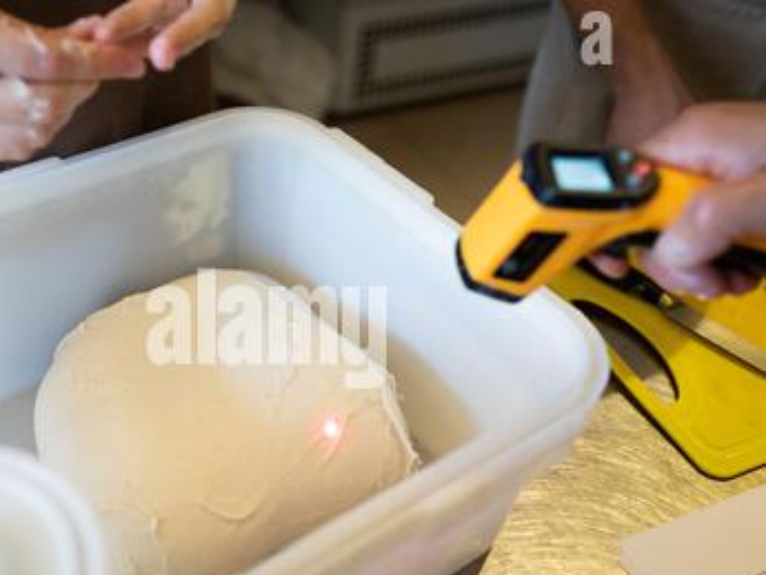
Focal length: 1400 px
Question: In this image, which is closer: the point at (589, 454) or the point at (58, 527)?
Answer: point at (58, 527)

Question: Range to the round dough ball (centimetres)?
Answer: 85.1

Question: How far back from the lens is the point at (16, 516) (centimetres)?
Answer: 65.6

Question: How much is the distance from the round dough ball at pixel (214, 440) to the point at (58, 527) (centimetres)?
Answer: 21.6

